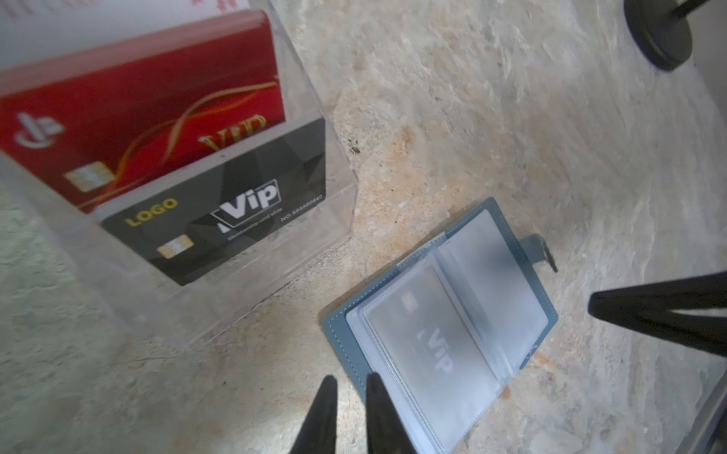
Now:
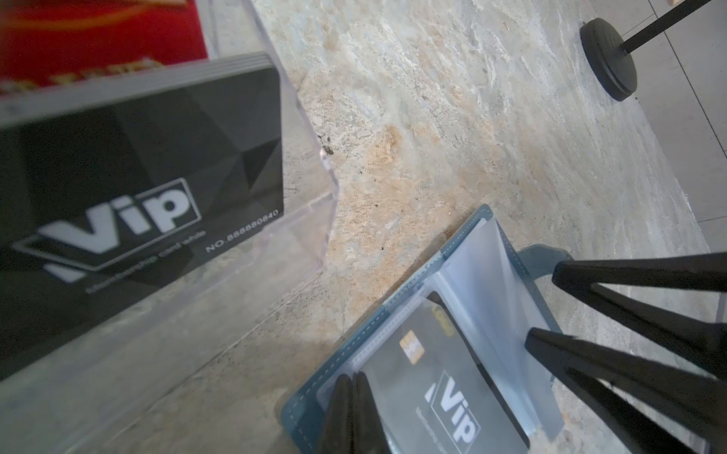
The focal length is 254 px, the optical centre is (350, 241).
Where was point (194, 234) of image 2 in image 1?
[276, 210]
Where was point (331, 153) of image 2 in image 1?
[358, 152]
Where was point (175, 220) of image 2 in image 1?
[269, 201]
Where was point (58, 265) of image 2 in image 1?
[222, 223]
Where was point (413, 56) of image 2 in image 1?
[429, 63]
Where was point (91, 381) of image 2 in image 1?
[224, 290]
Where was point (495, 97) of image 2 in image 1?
[509, 89]
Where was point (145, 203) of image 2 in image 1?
[258, 192]
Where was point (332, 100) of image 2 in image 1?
[359, 110]
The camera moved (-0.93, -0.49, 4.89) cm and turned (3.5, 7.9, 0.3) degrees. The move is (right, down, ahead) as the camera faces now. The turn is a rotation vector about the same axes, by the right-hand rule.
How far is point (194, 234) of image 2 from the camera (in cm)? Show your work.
Same point in image 1: (276, 210)
Lens distortion: small
Without the rotation = (276, 210) rotated by (-3.5, -7.9, -0.3) degrees = (237, 225)
Disparity in x = 237 − 194 = 43 px
Pixels from centre = 237 − 350 = -113 px
Depth = (focal length × move right − pixels from centre × move ahead) ÷ disparity = (254 × (-0.93) − (-113) × 4.89) ÷ 43 = (-236.22 − (-552.57)) ÷ 43 = 316.35 ÷ 43 = 7.4 cm
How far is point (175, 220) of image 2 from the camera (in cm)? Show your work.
Same point in image 1: (269, 201)
Lens distortion: small
Without the rotation = (269, 201) rotated by (-3.5, -7.9, -0.3) degrees = (229, 216)
Disparity in x = 229 − 175 = 54 px
Pixels from centre = 229 − 350 = -121 px
Depth = (focal length × move right − pixels from centre × move ahead) ÷ disparity = (254 × (-0.93) − (-121) × 4.89) ÷ 54 = (-236.22 − (-591.69)) ÷ 54 = 355.47 ÷ 54 = 6.6 cm
